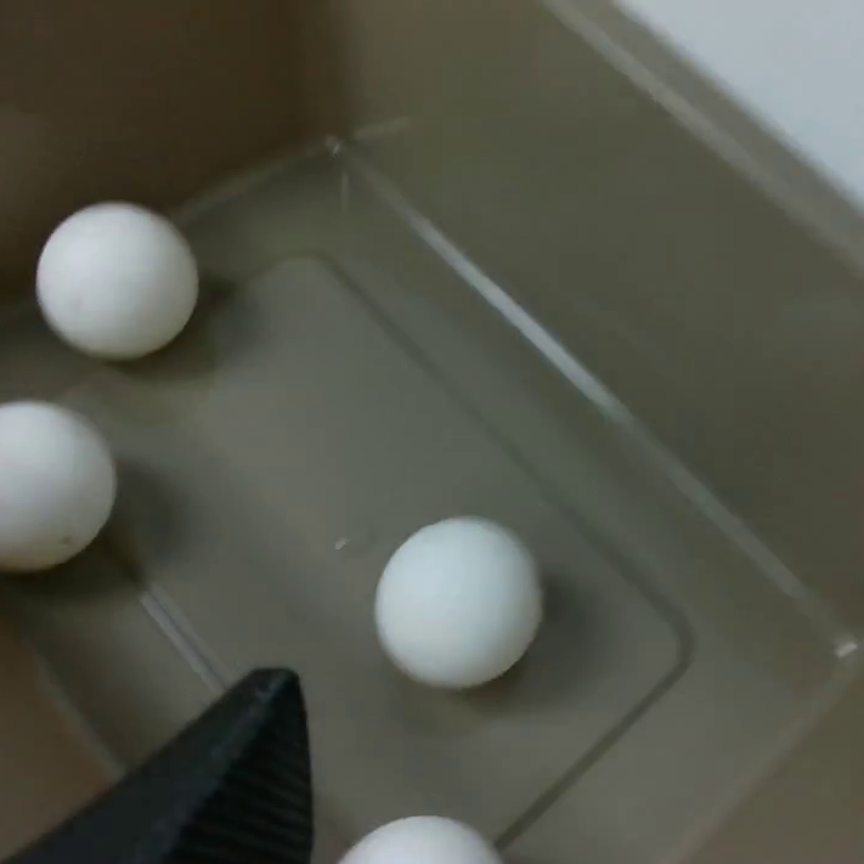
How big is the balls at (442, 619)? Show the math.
Actual size ≈ 4.3 cm
Edge pixels: (397, 666), (522, 540)
Size in the image = √((522 - 397)² + (666 - 540)²) = 177 px
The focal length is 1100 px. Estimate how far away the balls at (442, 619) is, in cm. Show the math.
Depth = focal length · actual size / size in the image = 1100 · 4.3 / 177 = 26.7 cm
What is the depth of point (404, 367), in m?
0.333
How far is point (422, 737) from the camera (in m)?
0.280
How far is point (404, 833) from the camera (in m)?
0.230
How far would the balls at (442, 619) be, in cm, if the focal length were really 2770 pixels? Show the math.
Depth = focal length · actual size / size in the image = 2770 · 4.3 / 177 = 67.3 cm
